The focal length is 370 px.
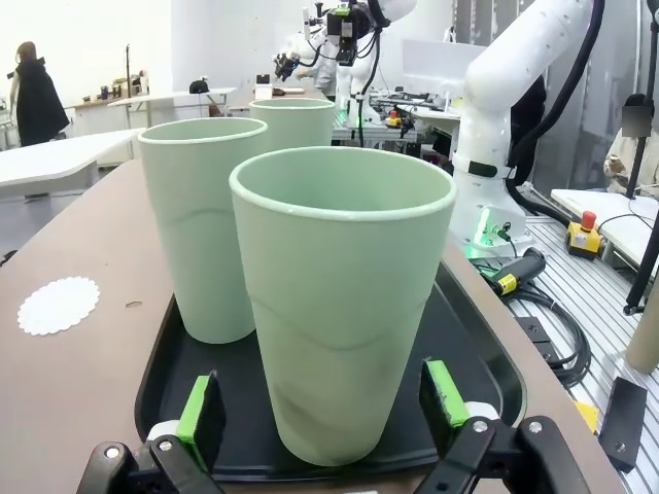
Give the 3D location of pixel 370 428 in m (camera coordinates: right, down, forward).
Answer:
(0.022, 0.090, 0.174)

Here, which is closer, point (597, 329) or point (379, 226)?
point (379, 226)

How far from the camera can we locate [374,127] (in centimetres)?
206.5

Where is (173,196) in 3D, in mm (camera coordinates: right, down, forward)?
(-92, -33, 208)

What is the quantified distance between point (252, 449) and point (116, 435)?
9.2 centimetres

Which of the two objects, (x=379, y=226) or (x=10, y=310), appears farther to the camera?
(x=10, y=310)

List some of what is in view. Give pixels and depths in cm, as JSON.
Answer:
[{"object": "coaster", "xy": [59, 305], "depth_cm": 30.1}, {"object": "cups", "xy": [345, 309], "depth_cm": 12.1}, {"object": "red emergency-stop button", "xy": [589, 219], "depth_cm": 71.3}]

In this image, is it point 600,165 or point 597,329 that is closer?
point 597,329

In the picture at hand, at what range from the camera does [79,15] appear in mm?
3471

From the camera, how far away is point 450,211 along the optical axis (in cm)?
12.2

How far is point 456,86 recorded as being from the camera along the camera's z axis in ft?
6.597

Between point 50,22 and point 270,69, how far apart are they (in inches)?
133.06

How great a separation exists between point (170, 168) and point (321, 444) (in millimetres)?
172

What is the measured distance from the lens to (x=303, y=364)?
141 mm

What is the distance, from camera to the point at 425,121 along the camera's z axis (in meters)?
2.138

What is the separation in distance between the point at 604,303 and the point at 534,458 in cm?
69.3

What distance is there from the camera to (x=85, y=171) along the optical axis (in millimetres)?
981

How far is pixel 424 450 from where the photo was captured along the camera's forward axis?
19.8 cm
